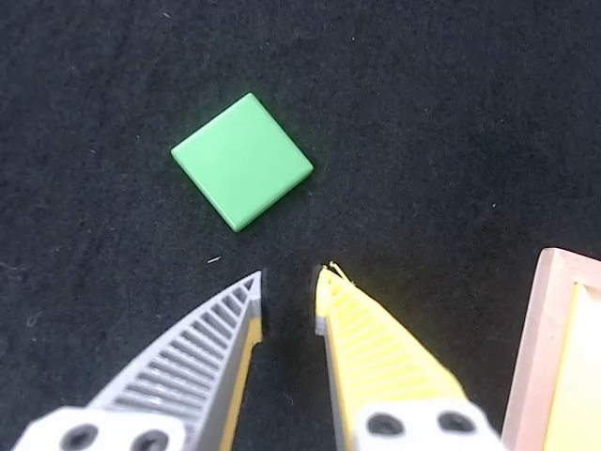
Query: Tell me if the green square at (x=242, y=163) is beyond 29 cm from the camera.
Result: nope
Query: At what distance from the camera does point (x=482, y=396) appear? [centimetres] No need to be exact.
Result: About 15 cm.
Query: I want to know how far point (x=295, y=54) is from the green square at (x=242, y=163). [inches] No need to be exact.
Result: Roughly 2 in.
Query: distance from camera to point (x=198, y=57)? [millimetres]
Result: I'd say 151 mm.
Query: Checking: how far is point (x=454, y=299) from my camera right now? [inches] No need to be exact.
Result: Roughly 6 in.
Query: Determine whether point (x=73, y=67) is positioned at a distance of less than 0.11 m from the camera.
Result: nope
